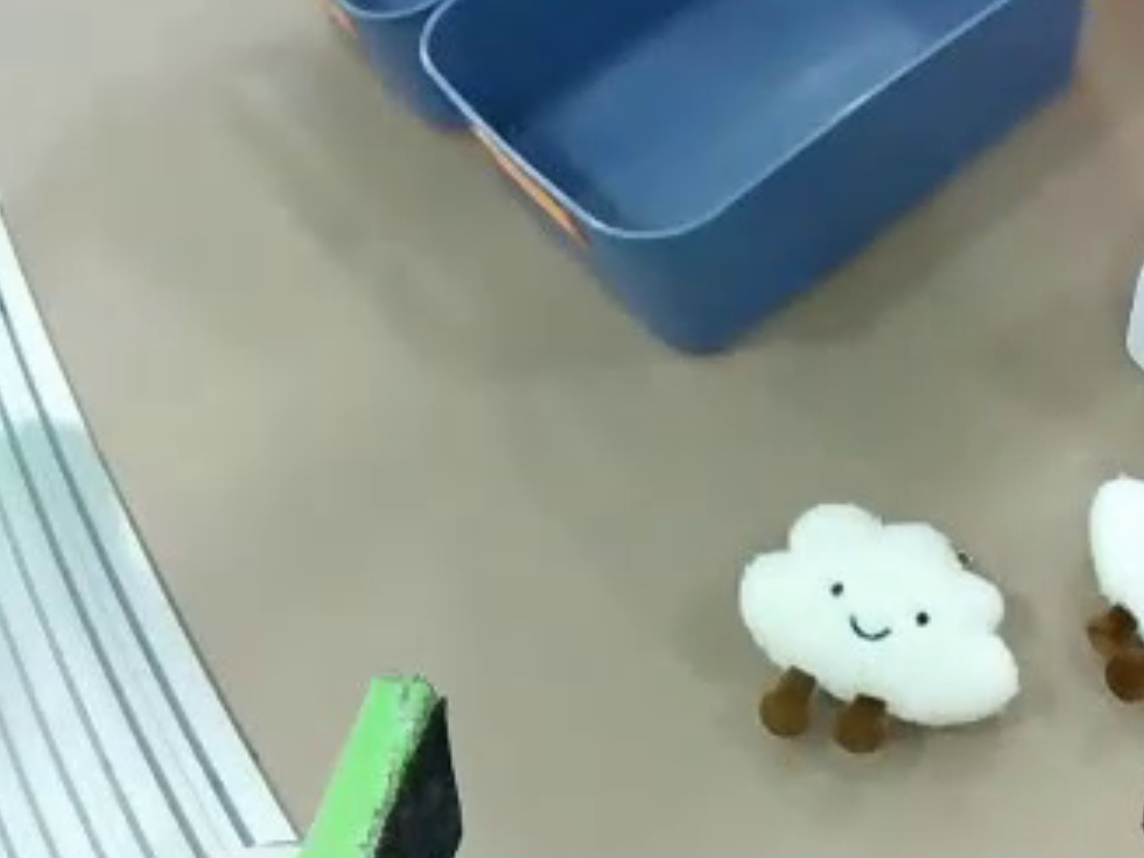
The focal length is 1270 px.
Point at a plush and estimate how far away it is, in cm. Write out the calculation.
Location: (869, 611)
Edges: (759, 645), (1002, 595)
Apparent span = sqrt((1002 - 759)^2 + (645 - 595)^2) = 248 px
Physical span ≈ 8.8 cm
Depth = focal length * physical span / apparent span = 1270 * 8.8 / 248 = 45.1 cm
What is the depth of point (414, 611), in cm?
50.9
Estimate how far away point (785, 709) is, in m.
0.44
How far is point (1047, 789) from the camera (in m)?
0.43
